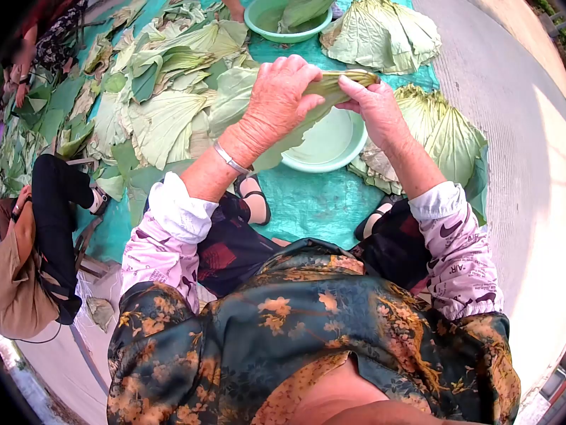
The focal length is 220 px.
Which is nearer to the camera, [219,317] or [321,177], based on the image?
[219,317]

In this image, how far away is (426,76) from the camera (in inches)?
26.70

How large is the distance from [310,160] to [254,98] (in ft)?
1.697

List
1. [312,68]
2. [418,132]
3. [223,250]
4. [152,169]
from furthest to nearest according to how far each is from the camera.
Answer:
[152,169] > [418,132] > [223,250] > [312,68]

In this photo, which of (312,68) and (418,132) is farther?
(418,132)

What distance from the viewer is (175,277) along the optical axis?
0.230 m

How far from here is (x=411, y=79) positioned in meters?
0.677

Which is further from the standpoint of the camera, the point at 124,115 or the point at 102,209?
the point at 102,209

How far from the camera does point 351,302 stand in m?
0.247

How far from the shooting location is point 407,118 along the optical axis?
0.580 meters

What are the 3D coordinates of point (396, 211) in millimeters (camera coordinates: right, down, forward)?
(217, -1, 374)

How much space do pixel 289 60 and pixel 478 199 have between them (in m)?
0.621

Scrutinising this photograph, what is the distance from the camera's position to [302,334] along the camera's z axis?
0.219 meters

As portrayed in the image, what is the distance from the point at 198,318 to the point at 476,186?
76.2cm

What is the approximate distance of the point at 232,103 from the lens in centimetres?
32.9

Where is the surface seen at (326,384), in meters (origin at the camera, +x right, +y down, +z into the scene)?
(0.037, 0.157, 0.148)

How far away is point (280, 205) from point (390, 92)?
21.42 inches

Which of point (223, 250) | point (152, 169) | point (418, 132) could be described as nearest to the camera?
point (223, 250)

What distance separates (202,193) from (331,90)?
220 mm

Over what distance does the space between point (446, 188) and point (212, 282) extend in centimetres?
41.5

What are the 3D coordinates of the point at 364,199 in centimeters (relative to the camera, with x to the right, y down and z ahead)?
(28.7, -4.7, 73.3)

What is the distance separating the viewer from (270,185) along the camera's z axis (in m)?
0.732

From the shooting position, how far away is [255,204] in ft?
2.162
